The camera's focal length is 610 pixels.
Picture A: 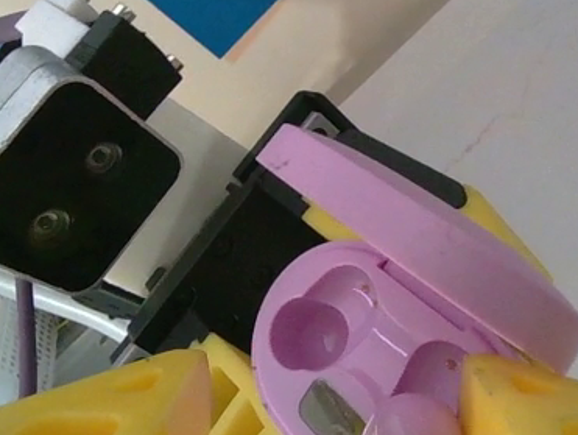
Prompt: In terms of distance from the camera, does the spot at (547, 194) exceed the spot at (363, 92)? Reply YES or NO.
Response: NO

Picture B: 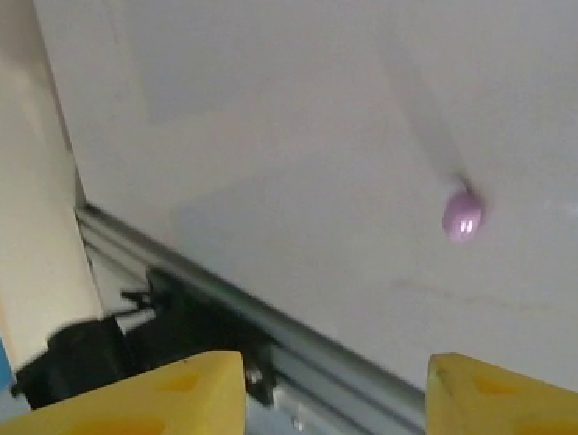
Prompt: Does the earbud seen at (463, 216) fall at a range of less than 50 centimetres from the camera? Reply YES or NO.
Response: YES

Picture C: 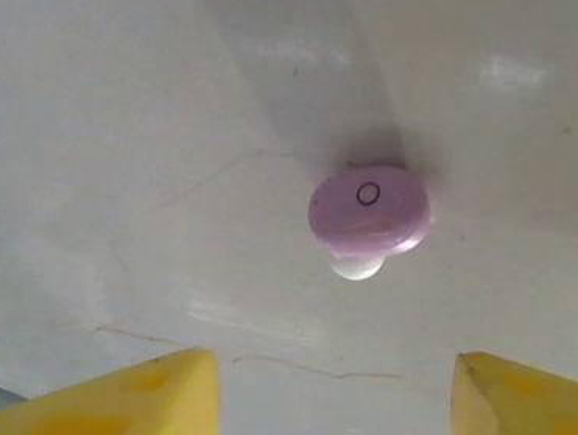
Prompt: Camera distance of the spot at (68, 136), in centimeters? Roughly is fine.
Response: approx. 14 centimetres

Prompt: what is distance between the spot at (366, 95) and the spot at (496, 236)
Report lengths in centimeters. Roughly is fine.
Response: approx. 3 centimetres

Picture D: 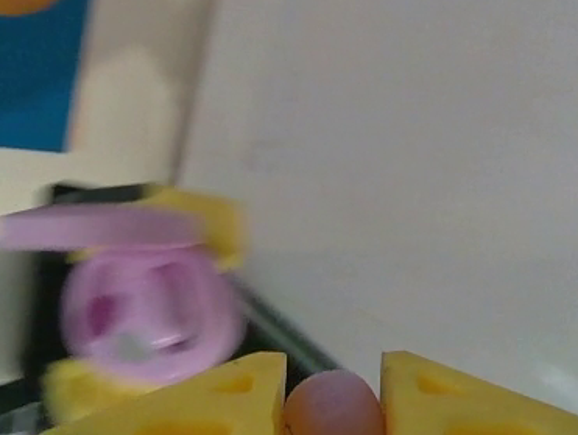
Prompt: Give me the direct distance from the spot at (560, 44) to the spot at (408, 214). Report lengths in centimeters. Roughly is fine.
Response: approx. 16 centimetres

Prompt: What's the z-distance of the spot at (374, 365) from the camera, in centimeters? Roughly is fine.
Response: approx. 49 centimetres

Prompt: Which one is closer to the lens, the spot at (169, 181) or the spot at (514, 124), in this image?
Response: the spot at (514, 124)

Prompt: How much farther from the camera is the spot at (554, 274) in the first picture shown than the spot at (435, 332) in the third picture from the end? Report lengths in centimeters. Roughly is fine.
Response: 12 centimetres

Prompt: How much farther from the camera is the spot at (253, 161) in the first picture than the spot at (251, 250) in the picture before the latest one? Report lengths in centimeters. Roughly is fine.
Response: 4 centimetres

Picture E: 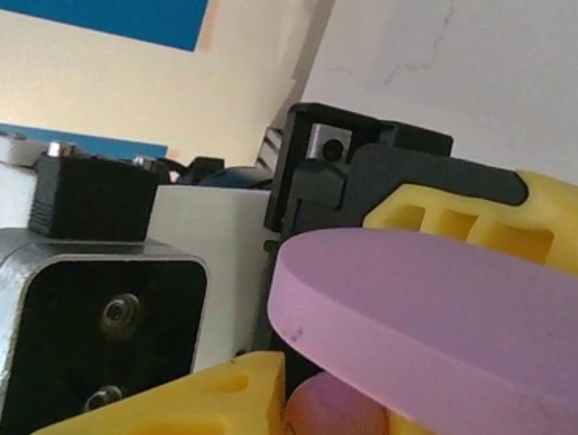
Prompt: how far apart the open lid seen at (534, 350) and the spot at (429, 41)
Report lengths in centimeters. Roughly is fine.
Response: approx. 52 centimetres

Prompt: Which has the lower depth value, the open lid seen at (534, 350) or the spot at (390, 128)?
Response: the open lid seen at (534, 350)

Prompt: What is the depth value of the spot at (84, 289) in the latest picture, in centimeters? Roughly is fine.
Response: approx. 11 centimetres

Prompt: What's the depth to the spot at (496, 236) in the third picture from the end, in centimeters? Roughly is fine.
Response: approx. 11 centimetres

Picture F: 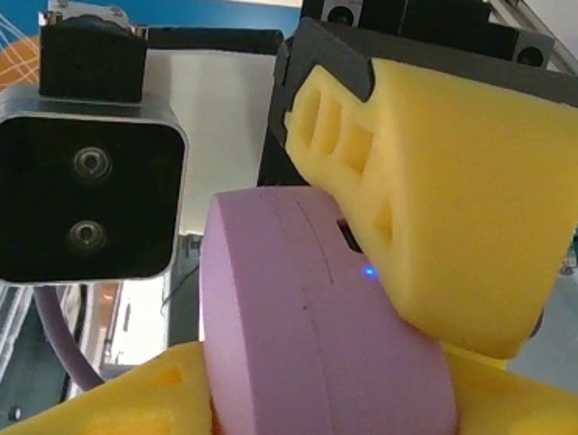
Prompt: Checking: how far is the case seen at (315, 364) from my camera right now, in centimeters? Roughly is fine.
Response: approx. 7 centimetres

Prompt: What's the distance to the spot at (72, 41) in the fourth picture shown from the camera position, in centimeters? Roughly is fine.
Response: approx. 71 centimetres

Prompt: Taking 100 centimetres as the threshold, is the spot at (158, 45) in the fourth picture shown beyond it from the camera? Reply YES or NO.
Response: NO

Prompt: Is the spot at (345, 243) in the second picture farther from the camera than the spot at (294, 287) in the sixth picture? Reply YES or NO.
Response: YES

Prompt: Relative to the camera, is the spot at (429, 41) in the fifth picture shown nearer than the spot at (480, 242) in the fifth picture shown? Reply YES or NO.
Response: NO

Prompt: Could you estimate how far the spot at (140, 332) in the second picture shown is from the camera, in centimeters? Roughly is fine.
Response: approx. 53 centimetres

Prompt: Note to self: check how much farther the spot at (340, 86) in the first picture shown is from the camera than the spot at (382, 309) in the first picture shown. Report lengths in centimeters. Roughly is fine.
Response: approx. 65 centimetres

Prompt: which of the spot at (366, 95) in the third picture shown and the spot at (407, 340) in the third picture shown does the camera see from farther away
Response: the spot at (407, 340) in the third picture shown

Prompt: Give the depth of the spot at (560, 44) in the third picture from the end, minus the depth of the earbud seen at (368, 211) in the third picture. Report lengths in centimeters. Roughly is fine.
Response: 26 centimetres

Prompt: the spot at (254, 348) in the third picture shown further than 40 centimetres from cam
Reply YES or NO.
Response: NO

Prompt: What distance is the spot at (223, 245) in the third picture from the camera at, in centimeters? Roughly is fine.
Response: approx. 14 centimetres

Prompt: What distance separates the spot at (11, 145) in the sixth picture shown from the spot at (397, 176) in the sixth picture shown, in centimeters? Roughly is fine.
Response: approx. 9 centimetres

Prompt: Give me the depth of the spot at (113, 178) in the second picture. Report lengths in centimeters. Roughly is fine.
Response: approx. 65 centimetres

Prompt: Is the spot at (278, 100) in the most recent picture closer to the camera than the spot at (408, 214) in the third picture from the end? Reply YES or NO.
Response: YES

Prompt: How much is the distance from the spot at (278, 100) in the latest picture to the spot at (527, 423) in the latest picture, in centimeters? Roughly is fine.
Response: approx. 10 centimetres

